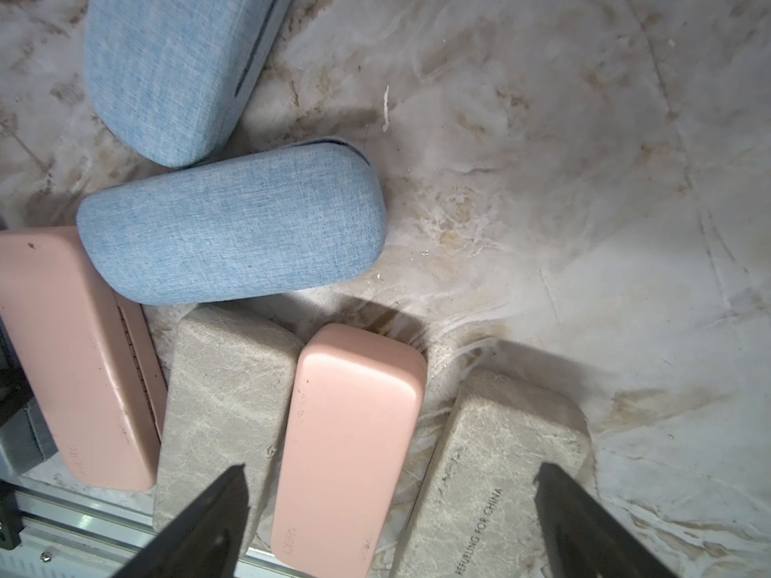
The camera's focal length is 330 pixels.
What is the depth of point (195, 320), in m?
0.171
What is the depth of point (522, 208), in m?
0.162
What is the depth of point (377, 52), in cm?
15.1
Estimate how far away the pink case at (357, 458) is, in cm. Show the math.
True size ≈ 6.6 cm
Opposite edges: (286, 437), (400, 472)
Size in pixels = √((400 - 286)² + (472 - 437)²) = 119 px
Distance from the camera = focal length × true size / size in pixels = 330 × 6.6 / 119 = 18.3 cm
